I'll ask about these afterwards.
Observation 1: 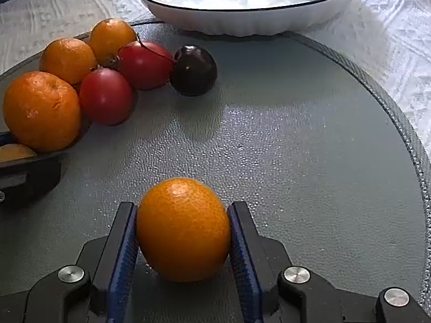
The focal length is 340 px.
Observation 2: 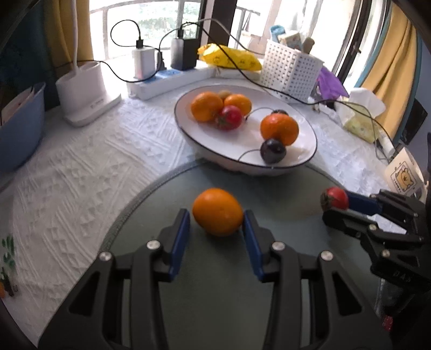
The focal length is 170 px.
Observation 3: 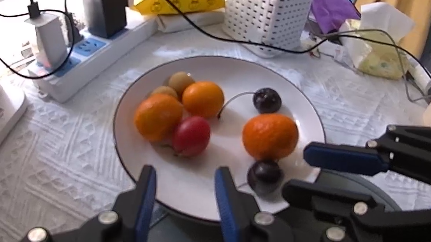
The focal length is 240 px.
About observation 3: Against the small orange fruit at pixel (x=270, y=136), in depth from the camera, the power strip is farther.
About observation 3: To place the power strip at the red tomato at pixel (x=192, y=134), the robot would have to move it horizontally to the right in the image.
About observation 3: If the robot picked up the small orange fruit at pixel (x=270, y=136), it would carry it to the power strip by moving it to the left in the frame.
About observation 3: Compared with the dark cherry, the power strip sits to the left in the photo.
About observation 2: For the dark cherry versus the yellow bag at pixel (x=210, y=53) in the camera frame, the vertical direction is down.
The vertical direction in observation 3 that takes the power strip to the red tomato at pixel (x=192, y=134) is down.
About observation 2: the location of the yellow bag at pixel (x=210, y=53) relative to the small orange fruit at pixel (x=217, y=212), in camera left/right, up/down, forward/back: 1.0cm left, 27.1cm up and 17.0cm forward
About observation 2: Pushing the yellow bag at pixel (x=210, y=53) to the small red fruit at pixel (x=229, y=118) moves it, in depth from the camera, closer
